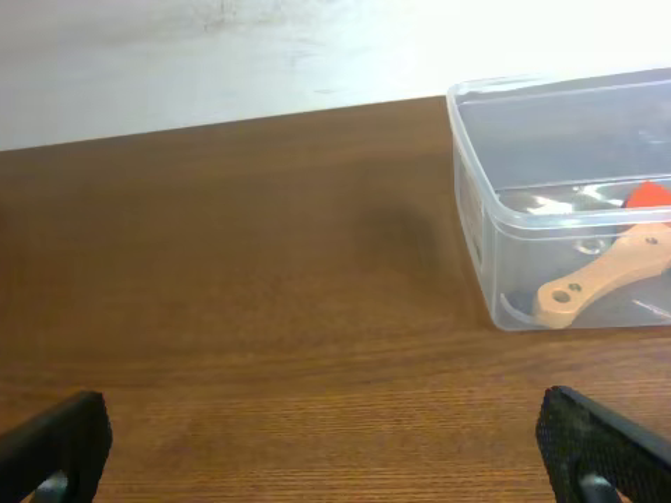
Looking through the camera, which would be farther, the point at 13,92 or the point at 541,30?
the point at 13,92

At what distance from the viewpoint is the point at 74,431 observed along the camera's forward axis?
0.08m

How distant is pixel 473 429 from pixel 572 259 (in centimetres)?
10.5

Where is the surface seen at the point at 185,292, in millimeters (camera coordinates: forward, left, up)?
(360, 120, -33)

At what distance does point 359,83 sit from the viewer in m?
0.58

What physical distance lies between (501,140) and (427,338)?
0.19m

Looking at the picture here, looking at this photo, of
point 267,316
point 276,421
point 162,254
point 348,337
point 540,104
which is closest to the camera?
point 276,421

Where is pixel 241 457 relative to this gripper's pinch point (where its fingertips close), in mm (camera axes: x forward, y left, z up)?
(153, 50, -80)

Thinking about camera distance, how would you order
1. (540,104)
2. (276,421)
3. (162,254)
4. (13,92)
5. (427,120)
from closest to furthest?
(276,421), (540,104), (162,254), (427,120), (13,92)

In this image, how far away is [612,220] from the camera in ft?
0.71

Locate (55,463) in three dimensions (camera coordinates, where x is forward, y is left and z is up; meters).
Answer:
(0.076, 0.048, -0.036)

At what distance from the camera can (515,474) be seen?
0.23m

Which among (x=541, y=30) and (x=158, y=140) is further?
(x=158, y=140)

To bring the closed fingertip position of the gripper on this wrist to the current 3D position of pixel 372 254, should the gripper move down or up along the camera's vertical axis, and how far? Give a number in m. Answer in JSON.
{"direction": "up", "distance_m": 0.031}

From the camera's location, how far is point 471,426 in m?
0.25

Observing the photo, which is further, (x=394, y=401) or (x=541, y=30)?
(x=541, y=30)

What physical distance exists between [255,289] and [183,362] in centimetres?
7.6

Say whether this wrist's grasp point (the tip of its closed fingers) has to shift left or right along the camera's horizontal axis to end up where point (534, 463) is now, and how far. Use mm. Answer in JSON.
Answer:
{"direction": "right", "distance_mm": 103}

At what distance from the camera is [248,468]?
0.24 metres

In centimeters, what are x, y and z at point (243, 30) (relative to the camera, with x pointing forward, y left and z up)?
(54.1, 11.0, 26.6)

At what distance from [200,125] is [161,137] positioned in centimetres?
5.5

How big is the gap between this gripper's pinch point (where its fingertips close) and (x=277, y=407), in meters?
0.19

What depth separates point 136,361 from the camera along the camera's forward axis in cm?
31.1

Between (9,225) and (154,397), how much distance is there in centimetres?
32.6

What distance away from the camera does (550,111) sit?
0.37 meters

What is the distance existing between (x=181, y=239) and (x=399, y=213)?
7.88 inches

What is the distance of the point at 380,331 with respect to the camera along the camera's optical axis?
0.30 meters
